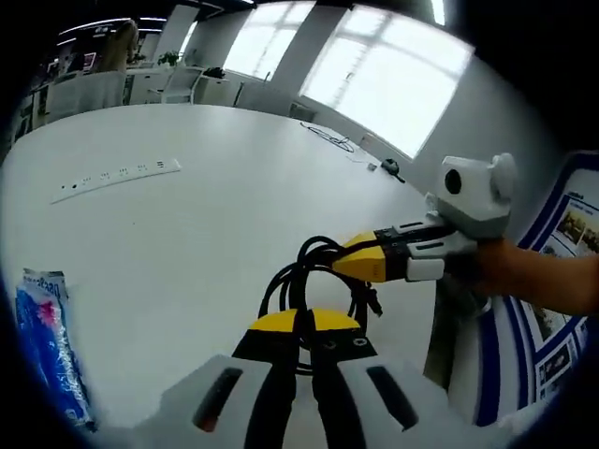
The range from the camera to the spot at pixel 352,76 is 190 cm.
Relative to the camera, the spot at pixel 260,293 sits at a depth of 23 cm.
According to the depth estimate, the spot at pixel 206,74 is 225 cm from the camera.
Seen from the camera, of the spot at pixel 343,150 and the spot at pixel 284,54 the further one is the spot at pixel 284,54.
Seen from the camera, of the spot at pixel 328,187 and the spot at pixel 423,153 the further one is the spot at pixel 423,153.
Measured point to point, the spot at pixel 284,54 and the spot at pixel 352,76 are 120 cm apart.
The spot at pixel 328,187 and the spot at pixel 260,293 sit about 41 cm from each other.
